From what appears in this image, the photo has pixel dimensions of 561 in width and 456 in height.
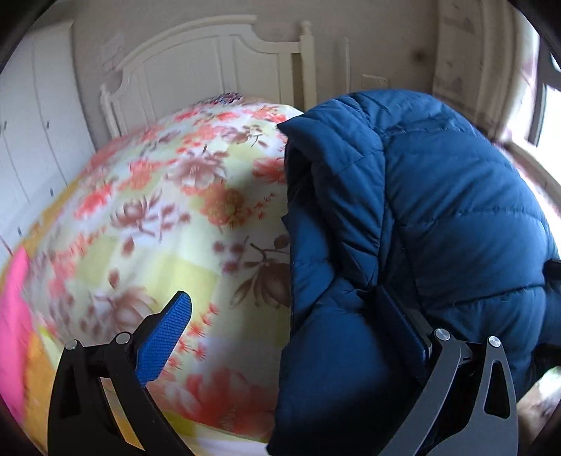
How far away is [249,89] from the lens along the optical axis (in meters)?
1.026

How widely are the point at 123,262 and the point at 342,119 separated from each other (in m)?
0.215

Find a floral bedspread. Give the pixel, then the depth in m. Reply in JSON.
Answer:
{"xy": [157, 210], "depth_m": 0.202}

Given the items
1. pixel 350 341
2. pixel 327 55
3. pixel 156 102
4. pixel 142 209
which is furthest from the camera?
pixel 156 102

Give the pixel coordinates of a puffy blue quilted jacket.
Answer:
[438,210]

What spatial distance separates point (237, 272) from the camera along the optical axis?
18.7cm

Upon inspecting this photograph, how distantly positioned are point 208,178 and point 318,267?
18.6 cm

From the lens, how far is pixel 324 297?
112 mm

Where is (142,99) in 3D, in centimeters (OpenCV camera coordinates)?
(-96.6, -91.4, 106.3)

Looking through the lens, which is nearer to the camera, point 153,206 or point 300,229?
point 300,229

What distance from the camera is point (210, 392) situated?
0.368 ft

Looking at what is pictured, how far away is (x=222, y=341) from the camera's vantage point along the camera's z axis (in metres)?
0.142

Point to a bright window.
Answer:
[551,116]

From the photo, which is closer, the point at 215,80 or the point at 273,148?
the point at 273,148

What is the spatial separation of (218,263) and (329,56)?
1225 millimetres

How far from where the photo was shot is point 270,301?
0.540ft

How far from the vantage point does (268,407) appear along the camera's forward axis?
0.105 meters

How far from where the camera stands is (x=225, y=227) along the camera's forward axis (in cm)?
21.6

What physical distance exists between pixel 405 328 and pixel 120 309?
192 mm

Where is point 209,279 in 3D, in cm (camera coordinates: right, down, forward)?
(-6.2, 4.1, 17.7)
